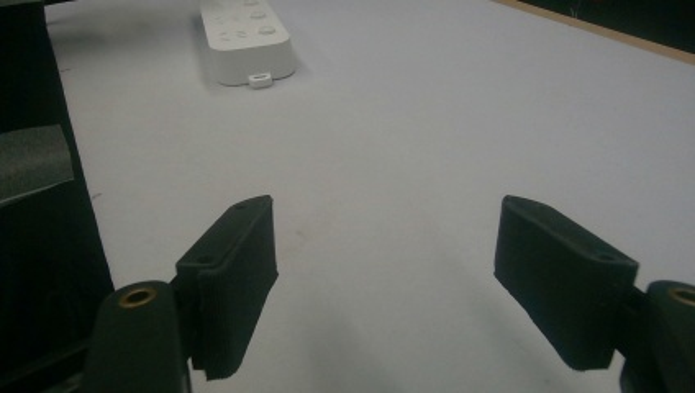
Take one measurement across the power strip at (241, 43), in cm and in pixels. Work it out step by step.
Actual size ≈ 6.8 cm
Edge pixels: (207, 43), (290, 43)
Size in pixels = 290 - 207 = 83 px
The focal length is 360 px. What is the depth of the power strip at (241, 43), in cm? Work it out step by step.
Distance = focal length · actual size / size in pixels = 360 · 6.8 / 83 = 29.5 cm
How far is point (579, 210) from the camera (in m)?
0.202
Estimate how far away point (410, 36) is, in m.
0.392
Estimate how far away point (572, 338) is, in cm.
7.6
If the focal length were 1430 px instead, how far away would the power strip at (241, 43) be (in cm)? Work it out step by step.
Distance = focal length · actual size / size in pixels = 1430 · 6.8 / 83 = 117.2 cm
